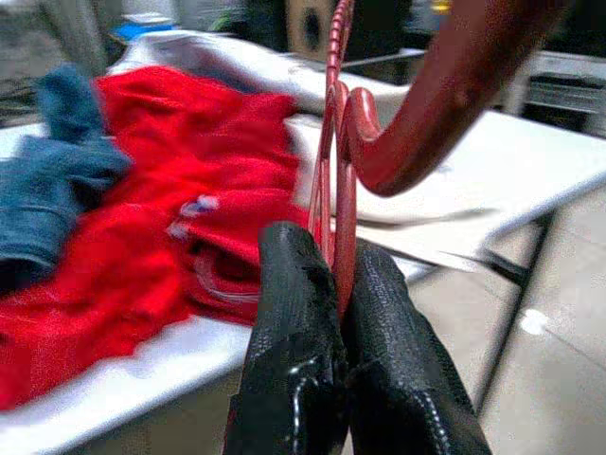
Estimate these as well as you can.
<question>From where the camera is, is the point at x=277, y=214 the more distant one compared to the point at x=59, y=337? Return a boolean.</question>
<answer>True</answer>
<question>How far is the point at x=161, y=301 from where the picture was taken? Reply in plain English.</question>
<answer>I'd estimate 24.8 cm.</answer>
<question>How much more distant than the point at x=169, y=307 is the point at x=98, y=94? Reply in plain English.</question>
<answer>by 11.2 cm</answer>
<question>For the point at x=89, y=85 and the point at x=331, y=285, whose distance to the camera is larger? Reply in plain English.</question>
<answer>The point at x=89, y=85, it's more distant.</answer>
